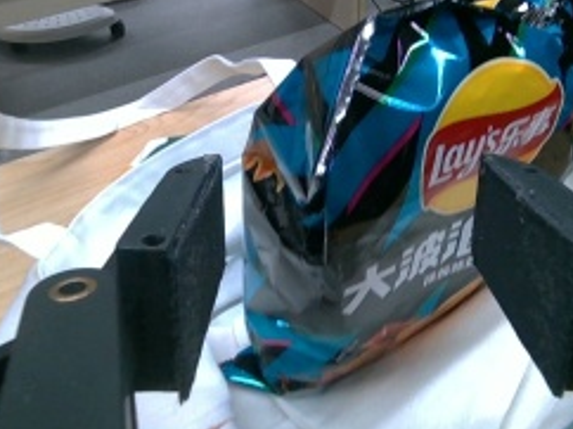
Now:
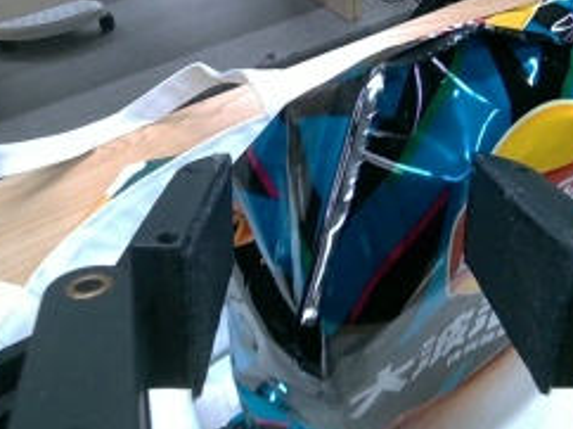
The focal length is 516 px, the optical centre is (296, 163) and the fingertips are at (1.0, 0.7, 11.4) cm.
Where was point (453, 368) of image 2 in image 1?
[429, 290]
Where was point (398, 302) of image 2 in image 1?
[383, 201]
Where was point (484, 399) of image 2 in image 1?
[455, 329]
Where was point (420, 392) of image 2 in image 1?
[401, 306]
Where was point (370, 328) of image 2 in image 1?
[361, 224]
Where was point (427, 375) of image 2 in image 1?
[407, 289]
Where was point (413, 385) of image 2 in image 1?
[395, 295]
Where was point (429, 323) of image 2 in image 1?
[408, 232]
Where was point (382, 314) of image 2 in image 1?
[370, 210]
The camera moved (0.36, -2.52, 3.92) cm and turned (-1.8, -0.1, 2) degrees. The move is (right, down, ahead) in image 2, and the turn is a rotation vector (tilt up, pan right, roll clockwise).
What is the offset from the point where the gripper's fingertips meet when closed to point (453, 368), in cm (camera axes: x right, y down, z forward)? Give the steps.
In image 1: (429, 290)
Lens distortion: small
Corrected for the turn = (429, 290) rotated by (1.8, 0.1, -2) degrees = (433, 268)
Shift in y = 268 − 368 = -100 px
Pixels from centre = 268 − 163 = 105 px
Depth = (focal length × move down − pixels from centre × move ahead) ÷ shift = (516 × (-2.52) − 105 × 3.92) ÷ (-100) = (-1300.32 − 411.6) ÷ (-100) = -1711.92 ÷ (-100) = 17.1 cm
Right of the camera = (x − centre x) × depth ÷ focal length = (453 − 296) × 17.1 ÷ 516 = 5.2 cm
Down from the camera = (y − centre y) × depth ÷ focal length = (368 − 163) × 17.1 ÷ 516 = 6.8 cm
From the fingertips = (right, down, depth) − fingertips = (5.2, 6.8, 17.1) − (1.0, 0.7, 11.4) = (4.2, 6.1, 5.7) cm
If I closed now, would that point be between the fingertips? no
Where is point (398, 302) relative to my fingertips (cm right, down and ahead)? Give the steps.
In image 1: (383, 201)
Lens distortion: small
Corrected for the turn = (383, 201) rotated by (1.8, 0.1, -2) degrees = (385, 182)
Shift in y = 182 − 302 = -120 px
Pixels from centre = 182 − 163 = 19 px
Depth = (focal length × move down − pixels from centre × move ahead) ÷ shift = (516 × (-2.52) − 19 × 3.92) ÷ (-120) = (-1300.32 − 74.48) ÷ (-120) = -1374.8 ÷ (-120) = 11.5 cm
Right of the camera = (x − centre x) × depth ÷ focal length = (398 − 296) × 11.5 ÷ 516 = 2.3 cm
Down from the camera = (y − centre y) × depth ÷ focal length = (302 − 163) × 11.5 ÷ 516 = 3.1 cm
From the fingertips = (right, down, depth) − fingertips = (2.3, 3.1, 11.5) − (1.0, 0.7, 11.4) = (1.3, 2.4, 0.1) cm
If I closed now, would that point be between the fingertips? no
